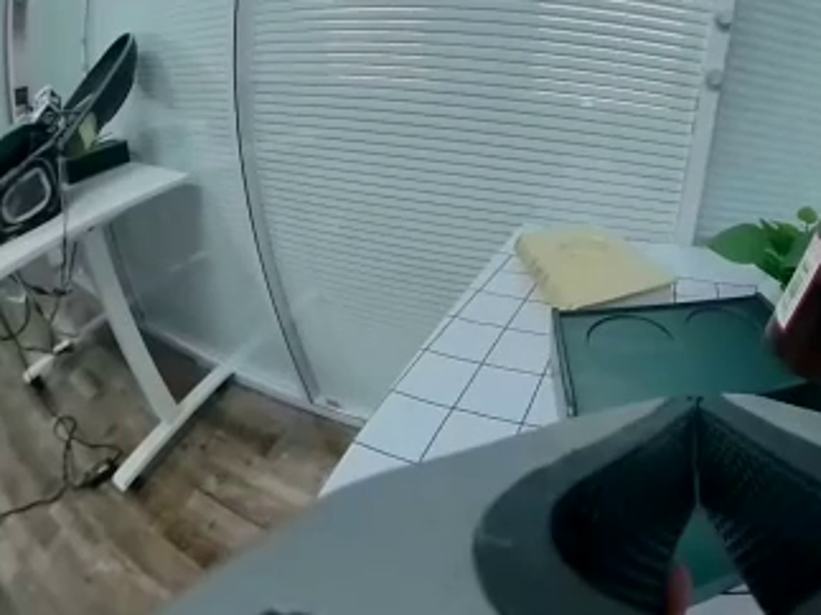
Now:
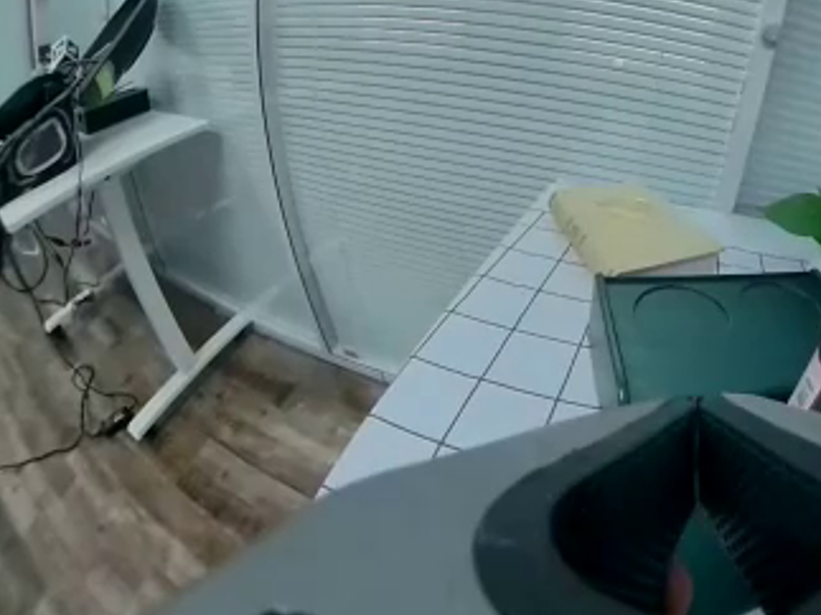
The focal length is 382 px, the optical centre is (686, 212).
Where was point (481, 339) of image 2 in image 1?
[453, 373]
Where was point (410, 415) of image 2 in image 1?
[388, 442]
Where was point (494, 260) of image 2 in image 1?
[464, 302]
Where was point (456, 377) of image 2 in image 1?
[430, 407]
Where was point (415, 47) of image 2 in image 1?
[386, 103]
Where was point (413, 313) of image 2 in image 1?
[392, 360]
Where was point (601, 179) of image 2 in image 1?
[566, 222]
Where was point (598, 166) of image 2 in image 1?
[562, 210]
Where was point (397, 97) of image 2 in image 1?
[371, 151]
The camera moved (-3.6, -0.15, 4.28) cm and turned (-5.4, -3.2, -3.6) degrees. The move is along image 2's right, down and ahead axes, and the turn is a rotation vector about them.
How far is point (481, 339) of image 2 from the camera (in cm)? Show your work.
In image 1: (453, 373)
Lens distortion: too large to triangulate
Estimated depth ≈ 32.8 cm
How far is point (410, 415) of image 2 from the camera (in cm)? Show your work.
In image 1: (388, 442)
Lens distortion: too large to triangulate
Estimated depth ≈ 23.8 cm
